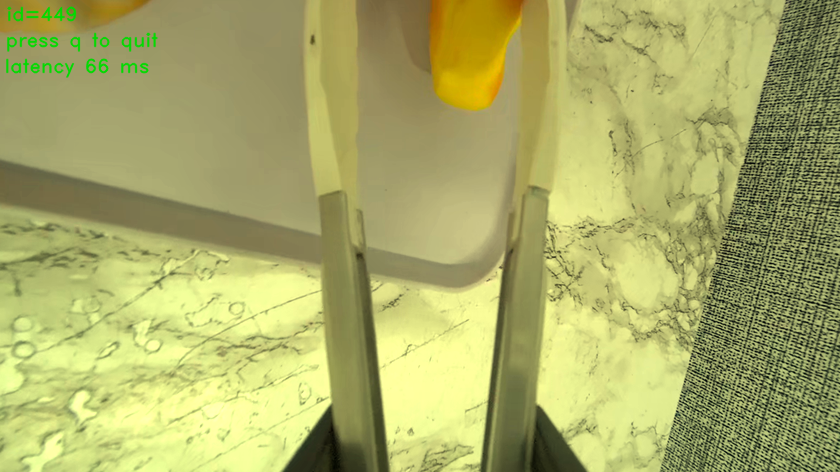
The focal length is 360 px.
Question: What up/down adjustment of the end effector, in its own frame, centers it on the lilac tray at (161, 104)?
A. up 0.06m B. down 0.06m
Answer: A.

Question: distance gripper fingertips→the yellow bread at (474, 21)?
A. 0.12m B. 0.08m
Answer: A.

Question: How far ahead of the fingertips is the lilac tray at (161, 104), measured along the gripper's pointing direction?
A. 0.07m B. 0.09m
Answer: A.

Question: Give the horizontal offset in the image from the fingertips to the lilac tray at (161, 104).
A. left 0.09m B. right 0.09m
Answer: A.

